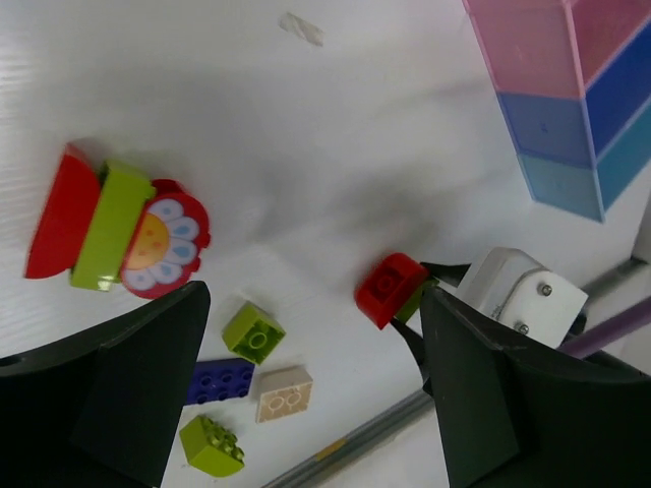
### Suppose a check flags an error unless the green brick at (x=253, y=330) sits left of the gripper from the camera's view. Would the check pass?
yes

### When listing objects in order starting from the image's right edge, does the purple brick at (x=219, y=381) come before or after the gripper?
after

